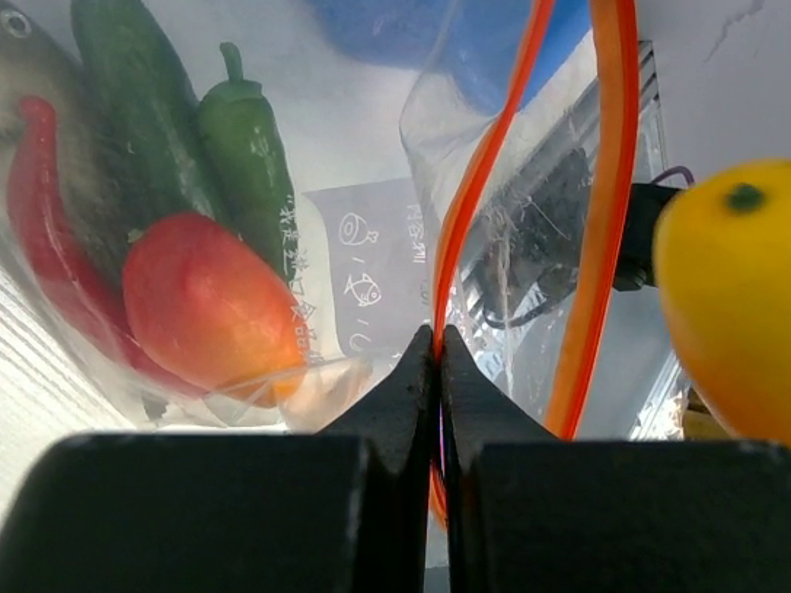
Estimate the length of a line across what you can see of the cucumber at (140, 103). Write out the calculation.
Real span ~ 4.4 cm
Endpoints: (103, 115), (192, 87)
Span in pixels = sqrt((192 - 103)**2 + (115 - 87)**2) = 93 px
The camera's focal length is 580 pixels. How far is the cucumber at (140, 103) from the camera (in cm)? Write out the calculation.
Depth = focal length * real span / span in pixels = 580 * 4.4 / 93 = 27.4 cm
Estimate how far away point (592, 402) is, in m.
0.754
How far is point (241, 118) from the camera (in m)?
0.309
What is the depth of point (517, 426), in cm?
8.7
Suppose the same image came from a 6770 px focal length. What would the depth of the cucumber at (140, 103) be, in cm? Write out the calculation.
Depth = focal length * real span / span in pixels = 6770 * 4.4 / 93 = 320.3 cm
